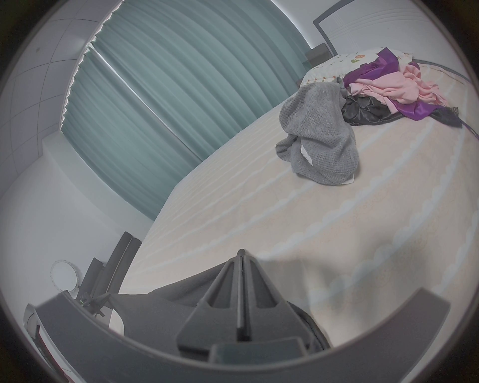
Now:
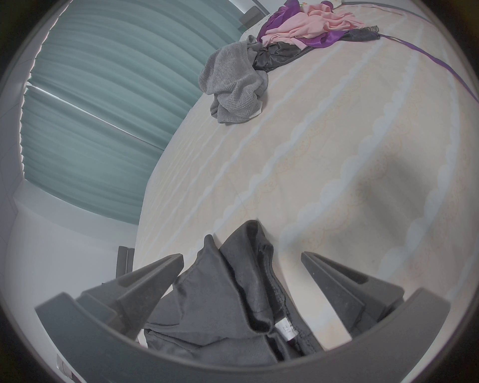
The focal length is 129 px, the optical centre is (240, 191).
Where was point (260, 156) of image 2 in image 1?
[352, 251]
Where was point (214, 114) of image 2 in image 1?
[280, 153]
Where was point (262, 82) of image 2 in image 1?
[353, 140]
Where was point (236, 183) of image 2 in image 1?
[313, 272]
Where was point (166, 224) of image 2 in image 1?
[188, 255]
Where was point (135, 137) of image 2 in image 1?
[178, 139]
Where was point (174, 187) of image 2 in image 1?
[209, 217]
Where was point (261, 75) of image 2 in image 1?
[349, 129]
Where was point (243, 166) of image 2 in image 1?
[326, 253]
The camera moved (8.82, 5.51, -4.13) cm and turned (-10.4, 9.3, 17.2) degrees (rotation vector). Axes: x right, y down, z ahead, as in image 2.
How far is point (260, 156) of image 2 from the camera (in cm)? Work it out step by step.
Same point in image 1: (352, 251)
Lens distortion: too large to triangulate
Depth ≈ 17.3 cm
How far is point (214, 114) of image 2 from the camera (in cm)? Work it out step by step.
Same point in image 1: (280, 153)
Lens distortion: too large to triangulate
Depth ≈ 34.7 cm
